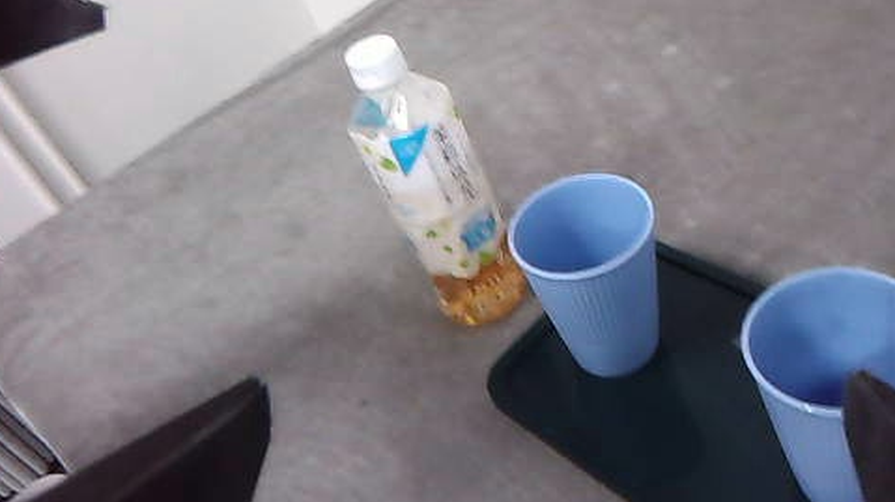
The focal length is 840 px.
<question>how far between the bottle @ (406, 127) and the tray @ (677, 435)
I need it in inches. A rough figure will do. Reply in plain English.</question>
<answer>A straight line from the bottle @ (406, 127) to the tray @ (677, 435) would be 9 in long.</answer>
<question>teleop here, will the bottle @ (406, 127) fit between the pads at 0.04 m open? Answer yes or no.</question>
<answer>no</answer>
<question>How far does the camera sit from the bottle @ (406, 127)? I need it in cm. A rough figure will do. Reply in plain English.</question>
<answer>The bottle @ (406, 127) lies at roughly 48 cm from the camera.</answer>
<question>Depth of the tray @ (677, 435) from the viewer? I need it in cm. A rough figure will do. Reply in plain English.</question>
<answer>From the viewpoint of this photo, the tray @ (677, 435) is 48 cm away.</answer>
